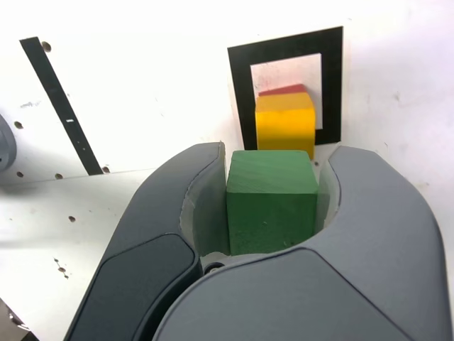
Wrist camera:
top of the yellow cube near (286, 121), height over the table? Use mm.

About 81 millimeters.

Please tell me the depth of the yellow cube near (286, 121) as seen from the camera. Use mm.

About 190 millimeters.

